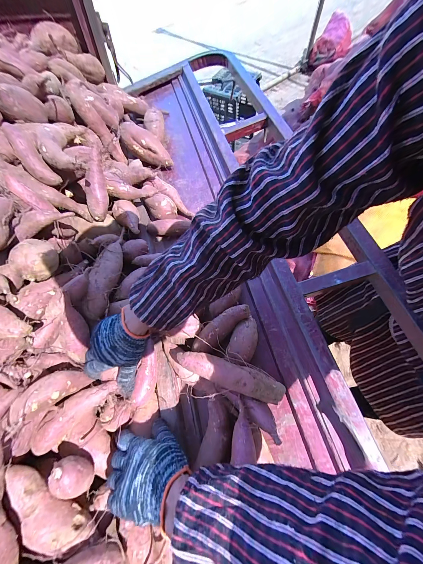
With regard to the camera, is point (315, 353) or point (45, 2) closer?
point (315, 353)

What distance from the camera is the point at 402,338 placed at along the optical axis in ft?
1.424

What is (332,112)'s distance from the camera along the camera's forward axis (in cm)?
17.1

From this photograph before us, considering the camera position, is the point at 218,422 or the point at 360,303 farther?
the point at 360,303

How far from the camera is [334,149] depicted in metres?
0.174

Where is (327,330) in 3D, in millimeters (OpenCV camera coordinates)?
(359, 152, 668)

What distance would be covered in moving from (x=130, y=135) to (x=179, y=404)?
0.717 metres

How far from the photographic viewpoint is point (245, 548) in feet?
0.573

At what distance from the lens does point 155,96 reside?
86.5 cm

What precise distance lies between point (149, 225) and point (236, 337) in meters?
0.346

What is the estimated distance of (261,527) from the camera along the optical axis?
182mm

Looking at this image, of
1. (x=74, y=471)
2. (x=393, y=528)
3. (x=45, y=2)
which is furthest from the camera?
(x=45, y=2)

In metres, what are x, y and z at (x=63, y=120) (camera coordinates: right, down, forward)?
(-0.365, -0.398, 0.524)

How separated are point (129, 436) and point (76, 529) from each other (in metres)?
0.109

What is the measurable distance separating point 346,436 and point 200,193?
621mm

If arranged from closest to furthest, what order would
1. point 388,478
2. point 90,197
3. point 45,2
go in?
point 388,478 < point 90,197 < point 45,2

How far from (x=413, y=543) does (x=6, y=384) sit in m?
0.468

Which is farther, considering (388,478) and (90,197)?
(90,197)

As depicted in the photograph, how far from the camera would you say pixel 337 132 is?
168 millimetres

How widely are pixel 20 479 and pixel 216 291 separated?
348 millimetres

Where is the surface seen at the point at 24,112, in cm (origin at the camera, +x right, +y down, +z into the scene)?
(-40.2, -36.3, 45.3)

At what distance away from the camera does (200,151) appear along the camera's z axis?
0.666 m

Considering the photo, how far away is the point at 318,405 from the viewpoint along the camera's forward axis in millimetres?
346
